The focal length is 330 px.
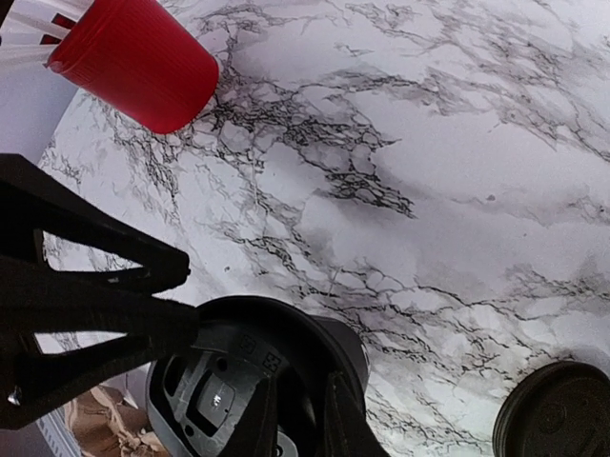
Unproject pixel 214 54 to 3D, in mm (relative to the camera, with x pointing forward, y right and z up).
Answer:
(319, -90, 187)

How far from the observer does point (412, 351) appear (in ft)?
0.628

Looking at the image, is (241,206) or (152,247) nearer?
(152,247)

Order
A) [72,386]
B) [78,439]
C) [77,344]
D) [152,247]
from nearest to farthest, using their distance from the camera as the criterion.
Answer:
[72,386]
[152,247]
[78,439]
[77,344]

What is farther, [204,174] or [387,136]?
[204,174]

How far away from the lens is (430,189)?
0.689ft

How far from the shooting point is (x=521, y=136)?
0.629ft

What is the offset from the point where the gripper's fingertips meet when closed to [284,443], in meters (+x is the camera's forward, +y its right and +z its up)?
(-0.005, -0.005, -0.017)

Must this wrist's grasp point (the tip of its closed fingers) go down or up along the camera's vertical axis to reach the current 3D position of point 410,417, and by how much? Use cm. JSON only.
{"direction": "down", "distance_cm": 7.3}

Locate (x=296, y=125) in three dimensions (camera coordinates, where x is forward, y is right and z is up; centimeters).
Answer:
(25.9, 0.0, 8.1)

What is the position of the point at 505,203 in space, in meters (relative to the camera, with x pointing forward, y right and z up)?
(0.189, 0.138, 0.015)

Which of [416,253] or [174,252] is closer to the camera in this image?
[174,252]

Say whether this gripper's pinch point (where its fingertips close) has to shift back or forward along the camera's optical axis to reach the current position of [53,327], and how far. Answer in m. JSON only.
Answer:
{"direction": "back", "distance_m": 0.032}

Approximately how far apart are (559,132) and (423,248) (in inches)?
5.45

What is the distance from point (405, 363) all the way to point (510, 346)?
0.070 metres

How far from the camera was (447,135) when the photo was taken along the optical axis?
0.213 m

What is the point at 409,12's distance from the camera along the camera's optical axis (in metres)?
0.245

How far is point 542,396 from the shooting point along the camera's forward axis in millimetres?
133

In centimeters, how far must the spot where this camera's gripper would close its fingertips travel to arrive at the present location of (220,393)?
3.0

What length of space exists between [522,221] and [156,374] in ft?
0.736

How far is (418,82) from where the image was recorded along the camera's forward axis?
229 millimetres

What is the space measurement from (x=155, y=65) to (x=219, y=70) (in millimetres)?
83

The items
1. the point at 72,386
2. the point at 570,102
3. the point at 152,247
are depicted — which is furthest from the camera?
the point at 570,102

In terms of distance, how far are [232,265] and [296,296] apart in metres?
0.059

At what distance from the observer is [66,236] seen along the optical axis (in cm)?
8.9

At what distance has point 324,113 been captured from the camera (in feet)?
0.827

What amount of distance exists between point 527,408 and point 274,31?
1.232 feet
